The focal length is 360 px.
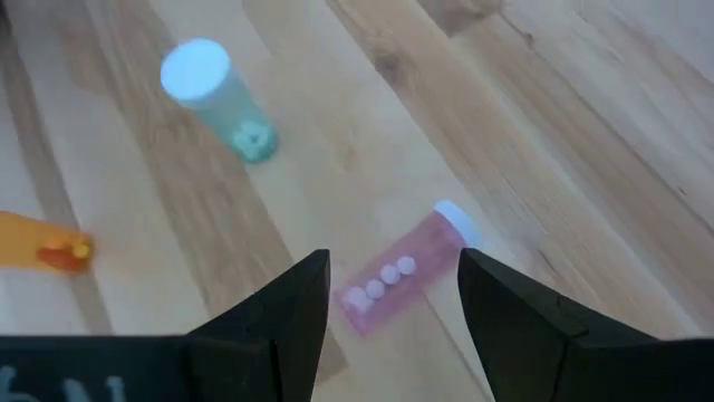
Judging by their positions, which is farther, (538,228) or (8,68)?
(8,68)

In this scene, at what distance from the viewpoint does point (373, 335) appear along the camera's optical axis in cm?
15.7

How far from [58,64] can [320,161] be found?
7.17 inches

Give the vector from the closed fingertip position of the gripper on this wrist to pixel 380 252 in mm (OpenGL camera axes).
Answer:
(-2, -5, -58)

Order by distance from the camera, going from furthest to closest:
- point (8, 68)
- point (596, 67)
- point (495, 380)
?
1. point (8, 68)
2. point (596, 67)
3. point (495, 380)

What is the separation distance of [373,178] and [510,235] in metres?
0.07

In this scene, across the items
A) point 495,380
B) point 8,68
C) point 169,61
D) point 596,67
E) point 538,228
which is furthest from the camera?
point 8,68

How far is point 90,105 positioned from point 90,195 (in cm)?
5.8

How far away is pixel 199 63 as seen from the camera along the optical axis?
0.13 meters

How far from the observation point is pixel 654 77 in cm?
17.9

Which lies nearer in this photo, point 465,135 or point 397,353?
point 397,353

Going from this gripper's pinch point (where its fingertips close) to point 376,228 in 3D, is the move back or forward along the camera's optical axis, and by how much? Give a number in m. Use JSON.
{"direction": "forward", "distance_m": 0.062}

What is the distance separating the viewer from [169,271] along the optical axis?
0.17 m

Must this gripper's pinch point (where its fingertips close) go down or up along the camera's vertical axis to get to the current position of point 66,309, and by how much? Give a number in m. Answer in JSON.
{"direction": "down", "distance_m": 0.034}

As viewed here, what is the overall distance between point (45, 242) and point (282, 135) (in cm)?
11.7

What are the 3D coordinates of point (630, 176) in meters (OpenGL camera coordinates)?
(0.125, 0.012, -0.166)

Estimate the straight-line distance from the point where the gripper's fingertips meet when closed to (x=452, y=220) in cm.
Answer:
6.3

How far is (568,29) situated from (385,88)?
103mm

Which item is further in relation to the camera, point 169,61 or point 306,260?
point 169,61

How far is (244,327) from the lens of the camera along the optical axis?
61mm

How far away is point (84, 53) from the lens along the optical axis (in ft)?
0.72

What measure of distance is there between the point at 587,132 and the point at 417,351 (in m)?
0.13

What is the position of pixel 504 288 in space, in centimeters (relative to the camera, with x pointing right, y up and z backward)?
(3.0, -1.8, -7.7)

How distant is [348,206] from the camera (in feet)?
0.58

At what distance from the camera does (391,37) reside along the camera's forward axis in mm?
202

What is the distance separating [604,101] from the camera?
178 mm

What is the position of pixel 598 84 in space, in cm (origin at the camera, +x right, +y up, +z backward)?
(11.9, 6.0, -18.1)
